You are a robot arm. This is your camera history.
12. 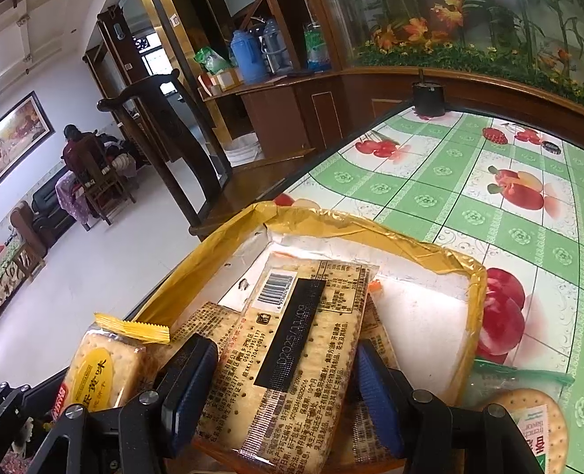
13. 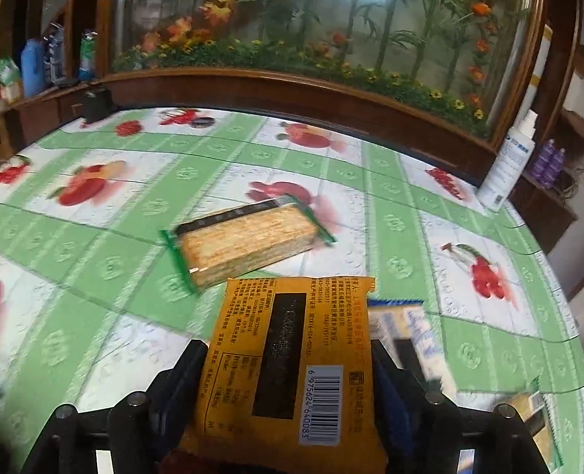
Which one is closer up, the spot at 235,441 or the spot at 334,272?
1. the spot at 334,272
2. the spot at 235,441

2

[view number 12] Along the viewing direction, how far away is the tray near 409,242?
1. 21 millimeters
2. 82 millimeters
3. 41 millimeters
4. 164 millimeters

4

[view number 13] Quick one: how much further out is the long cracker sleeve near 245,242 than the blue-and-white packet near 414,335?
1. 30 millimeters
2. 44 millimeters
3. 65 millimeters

1

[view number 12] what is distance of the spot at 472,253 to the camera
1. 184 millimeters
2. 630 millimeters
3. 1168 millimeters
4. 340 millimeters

1

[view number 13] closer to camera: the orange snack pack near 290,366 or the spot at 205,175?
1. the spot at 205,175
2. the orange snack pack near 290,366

2

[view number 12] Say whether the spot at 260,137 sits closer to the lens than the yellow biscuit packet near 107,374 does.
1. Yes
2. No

2

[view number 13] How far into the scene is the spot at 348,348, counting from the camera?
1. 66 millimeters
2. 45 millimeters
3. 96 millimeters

3

